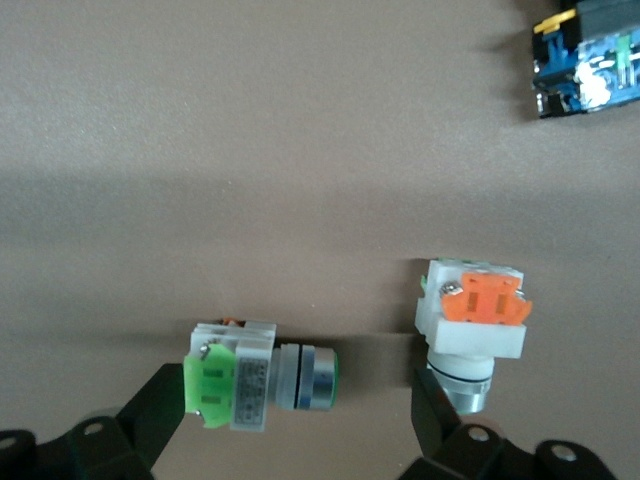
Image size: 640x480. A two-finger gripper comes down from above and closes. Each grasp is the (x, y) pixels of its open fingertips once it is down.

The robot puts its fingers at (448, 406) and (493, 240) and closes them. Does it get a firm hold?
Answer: Yes

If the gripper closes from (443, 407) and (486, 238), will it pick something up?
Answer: Yes

